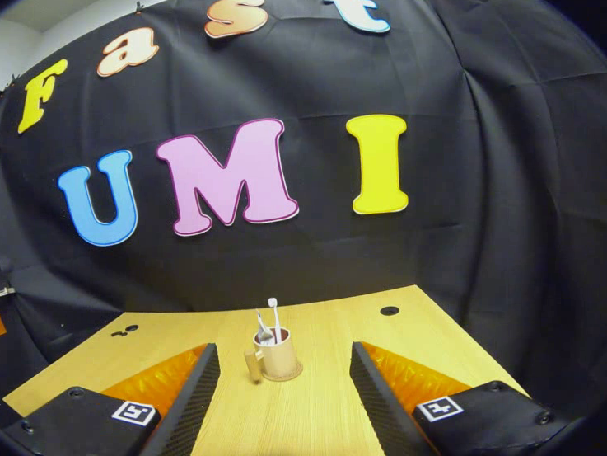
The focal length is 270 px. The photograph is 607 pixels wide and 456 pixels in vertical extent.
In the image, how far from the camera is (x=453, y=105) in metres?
0.660

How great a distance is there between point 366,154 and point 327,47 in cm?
38.4

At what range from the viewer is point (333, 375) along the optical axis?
451 mm

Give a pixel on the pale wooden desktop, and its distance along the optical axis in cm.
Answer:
[320,431], 30.1 cm

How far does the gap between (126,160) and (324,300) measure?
0.775m

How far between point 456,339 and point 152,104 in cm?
103.9

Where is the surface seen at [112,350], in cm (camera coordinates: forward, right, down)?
(55.3, -54.6, 40.8)

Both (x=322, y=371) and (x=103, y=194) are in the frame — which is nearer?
(x=322, y=371)

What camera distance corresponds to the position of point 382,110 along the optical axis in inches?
26.03

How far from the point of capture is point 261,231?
72.7cm

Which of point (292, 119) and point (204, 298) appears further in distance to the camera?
point (204, 298)

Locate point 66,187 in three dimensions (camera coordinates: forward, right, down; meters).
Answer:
(0.617, -0.780, -0.162)

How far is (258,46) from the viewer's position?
0.589m

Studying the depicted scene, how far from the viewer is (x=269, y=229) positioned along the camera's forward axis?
72.7 cm

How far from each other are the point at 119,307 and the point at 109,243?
0.336 meters

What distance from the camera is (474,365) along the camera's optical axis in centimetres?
37.3

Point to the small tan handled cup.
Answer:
(276, 357)

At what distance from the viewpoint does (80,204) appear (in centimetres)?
64.0

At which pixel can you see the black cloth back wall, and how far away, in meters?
(280,259), 0.755 meters
